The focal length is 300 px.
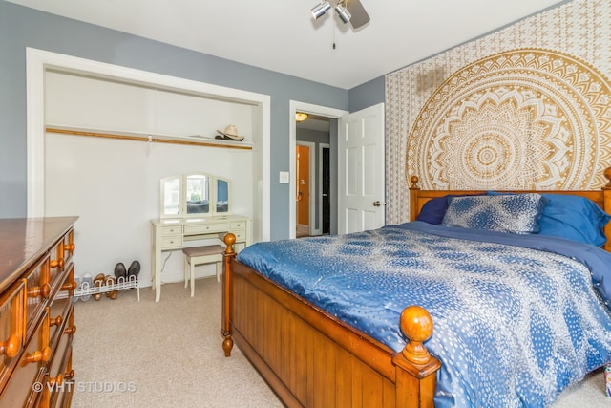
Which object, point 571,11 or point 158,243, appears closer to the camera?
point 571,11

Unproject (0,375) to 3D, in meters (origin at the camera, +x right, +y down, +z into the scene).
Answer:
(-0.61, 0.35, 0.61)

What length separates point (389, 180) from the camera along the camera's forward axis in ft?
11.8

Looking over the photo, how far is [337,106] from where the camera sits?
407 centimetres

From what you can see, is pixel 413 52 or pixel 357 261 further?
pixel 413 52

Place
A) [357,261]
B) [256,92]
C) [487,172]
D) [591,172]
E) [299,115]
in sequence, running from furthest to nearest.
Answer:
[299,115], [256,92], [487,172], [591,172], [357,261]

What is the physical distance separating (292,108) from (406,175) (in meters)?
1.56

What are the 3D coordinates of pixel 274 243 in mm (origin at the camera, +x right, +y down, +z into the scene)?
(-194, 244, 1887)

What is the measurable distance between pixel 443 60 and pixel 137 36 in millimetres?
2929

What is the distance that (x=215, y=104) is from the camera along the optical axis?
374 centimetres

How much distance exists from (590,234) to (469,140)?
4.05 ft

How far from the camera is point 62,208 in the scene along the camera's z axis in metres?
2.99

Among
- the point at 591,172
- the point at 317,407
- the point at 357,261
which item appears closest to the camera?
the point at 317,407

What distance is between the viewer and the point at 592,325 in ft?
4.66

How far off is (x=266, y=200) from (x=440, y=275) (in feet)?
8.38

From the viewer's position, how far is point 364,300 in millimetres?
1009

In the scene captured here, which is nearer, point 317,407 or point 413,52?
point 317,407

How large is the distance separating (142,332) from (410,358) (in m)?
2.24

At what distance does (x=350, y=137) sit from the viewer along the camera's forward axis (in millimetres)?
3941

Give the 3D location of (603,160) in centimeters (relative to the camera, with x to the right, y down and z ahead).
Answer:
(209, -31, 212)

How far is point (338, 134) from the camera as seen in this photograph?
4.23m

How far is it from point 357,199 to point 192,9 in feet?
8.53

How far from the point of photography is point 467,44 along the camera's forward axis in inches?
112
